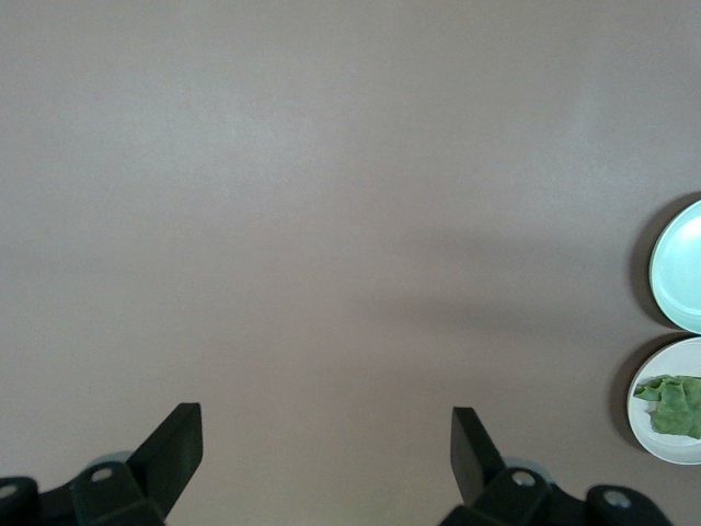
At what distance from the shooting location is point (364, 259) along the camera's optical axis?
23.40 inches

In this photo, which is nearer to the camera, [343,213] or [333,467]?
[343,213]

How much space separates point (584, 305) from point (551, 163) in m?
0.207

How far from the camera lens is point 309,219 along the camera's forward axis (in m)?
0.585

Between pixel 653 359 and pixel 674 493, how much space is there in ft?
0.770

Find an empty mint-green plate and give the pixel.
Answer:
(686, 269)

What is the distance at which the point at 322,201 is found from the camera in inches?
22.84

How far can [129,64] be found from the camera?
1.804 ft

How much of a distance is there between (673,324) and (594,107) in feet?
1.087

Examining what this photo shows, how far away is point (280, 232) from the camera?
58.8 centimetres

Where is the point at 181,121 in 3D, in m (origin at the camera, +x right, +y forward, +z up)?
(-0.230, 0.563, 0.195)

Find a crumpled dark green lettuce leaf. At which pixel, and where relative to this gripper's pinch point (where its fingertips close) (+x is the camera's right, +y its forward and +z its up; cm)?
[674,402], offset (47.4, 44.5, -13.3)

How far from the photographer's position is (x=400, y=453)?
0.648 meters

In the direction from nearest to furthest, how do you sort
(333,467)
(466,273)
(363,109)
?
(363,109) → (466,273) → (333,467)

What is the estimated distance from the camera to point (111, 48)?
0.547 metres

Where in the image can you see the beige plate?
(657, 445)

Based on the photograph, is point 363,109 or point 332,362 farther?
point 332,362

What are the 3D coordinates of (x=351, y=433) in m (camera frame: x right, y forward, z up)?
(-0.004, 0.643, -0.251)

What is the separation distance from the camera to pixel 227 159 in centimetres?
57.1

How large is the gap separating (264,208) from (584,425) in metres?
0.573
